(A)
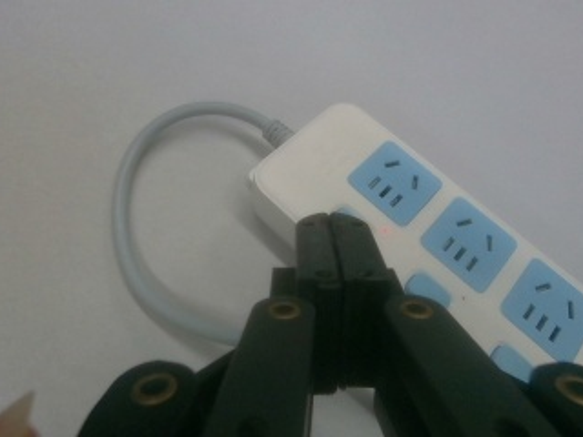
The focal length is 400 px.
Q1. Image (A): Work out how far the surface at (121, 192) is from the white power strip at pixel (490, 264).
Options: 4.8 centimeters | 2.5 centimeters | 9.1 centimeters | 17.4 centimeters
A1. 17.4 centimeters

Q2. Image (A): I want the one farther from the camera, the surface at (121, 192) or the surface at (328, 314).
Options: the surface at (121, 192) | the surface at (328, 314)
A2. the surface at (121, 192)

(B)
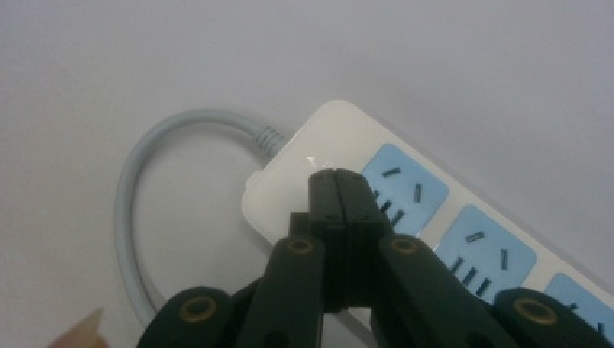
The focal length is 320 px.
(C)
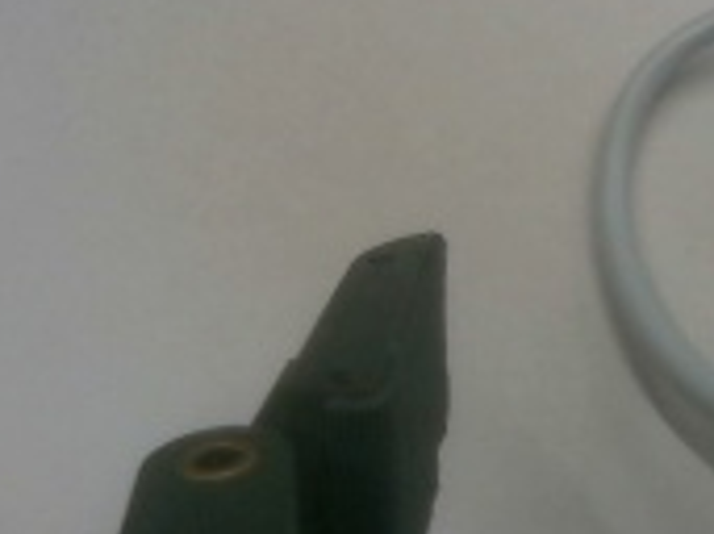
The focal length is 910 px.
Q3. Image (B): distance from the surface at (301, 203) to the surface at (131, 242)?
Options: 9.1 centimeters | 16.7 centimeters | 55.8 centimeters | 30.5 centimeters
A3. 9.1 centimeters

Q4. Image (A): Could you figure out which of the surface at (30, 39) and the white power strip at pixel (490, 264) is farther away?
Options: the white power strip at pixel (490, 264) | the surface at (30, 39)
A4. the surface at (30, 39)

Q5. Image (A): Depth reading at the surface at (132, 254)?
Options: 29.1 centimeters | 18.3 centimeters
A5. 18.3 centimeters

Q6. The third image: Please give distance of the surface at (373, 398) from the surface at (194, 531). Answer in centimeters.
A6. 1.6 centimeters.

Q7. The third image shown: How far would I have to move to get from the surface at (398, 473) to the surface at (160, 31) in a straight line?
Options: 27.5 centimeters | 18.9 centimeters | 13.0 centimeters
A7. 18.9 centimeters

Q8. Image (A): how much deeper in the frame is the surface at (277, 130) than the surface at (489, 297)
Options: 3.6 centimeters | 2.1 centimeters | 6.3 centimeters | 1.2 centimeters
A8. 3.6 centimeters

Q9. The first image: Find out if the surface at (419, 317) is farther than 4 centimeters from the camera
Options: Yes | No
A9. Yes

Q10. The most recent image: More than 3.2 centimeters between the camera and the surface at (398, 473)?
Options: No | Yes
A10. Yes

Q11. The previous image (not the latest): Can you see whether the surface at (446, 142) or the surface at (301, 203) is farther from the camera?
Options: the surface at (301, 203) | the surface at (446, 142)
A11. the surface at (446, 142)

